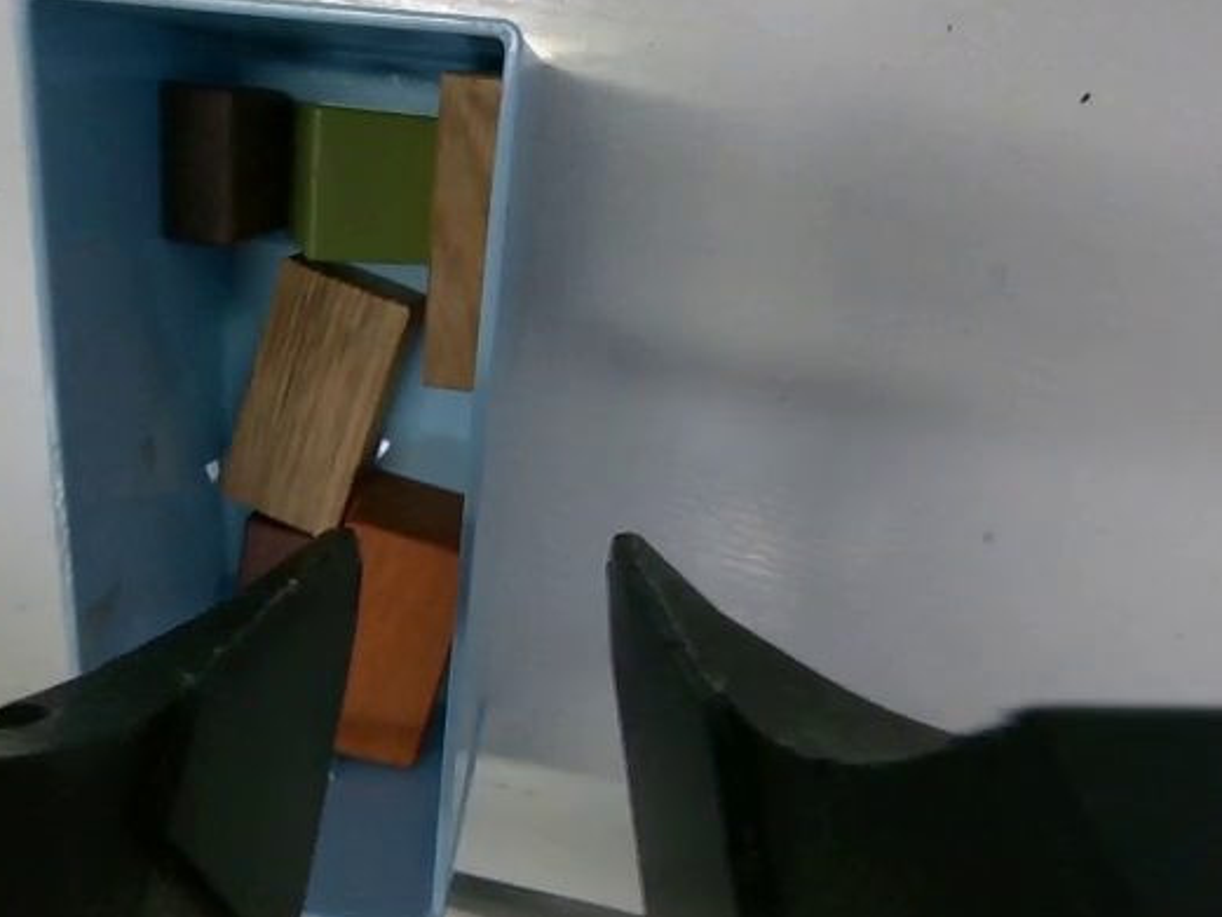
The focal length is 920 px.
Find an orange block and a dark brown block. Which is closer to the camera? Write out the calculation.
Orange block: pixel (409, 521), depth ~ 20.4 cm
Dark brown block: pixel (226, 134), depth ~ 17.2 cm
Compare the depths: 17.2 < 20.4
Closer to the camera: dark brown block
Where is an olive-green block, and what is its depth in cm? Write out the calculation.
Pixel: (362, 181)
Edges: (359, 260), (367, 111)
Apparent size = sqrt((367 - 359)**2 + (260 - 111)**2) = 149 px
Real size ~ 2.9 cm
Distance = focal length * real size / apparent size = 920 * 2.9 / 149 = 17.9 cm
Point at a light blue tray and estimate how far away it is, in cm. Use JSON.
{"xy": [153, 317], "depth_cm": 18.1}
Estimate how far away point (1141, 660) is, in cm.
22.2
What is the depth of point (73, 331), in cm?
15.4
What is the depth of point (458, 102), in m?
0.17
